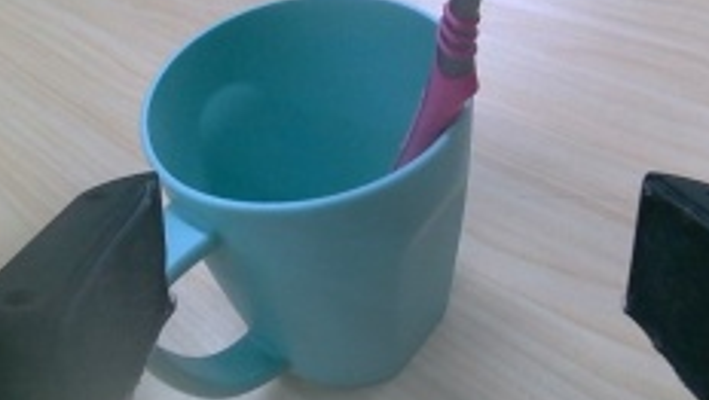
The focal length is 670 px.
Point <450, 248> is how far from the camera?
Options: 106 mm | 372 mm | 57 mm | 198 mm
198 mm
What's the camera depth reading for point <362, 352>?
Options: 313 mm | 200 mm
200 mm
I want to know how far the toothbrush @ <459, 47> is from the camera.
Options: 137 mm | 215 mm
137 mm
Guess how far point <7, 212> is from the lens.
Options: 137 mm | 293 mm
293 mm
For this image, determine the depth of point <194, 83>.
Options: 89 mm | 195 mm | 41 mm
195 mm
Which is nearer in depth, point <548, 129> or point <331, 319>?
Options: point <548, 129> | point <331, 319>
point <331, 319>
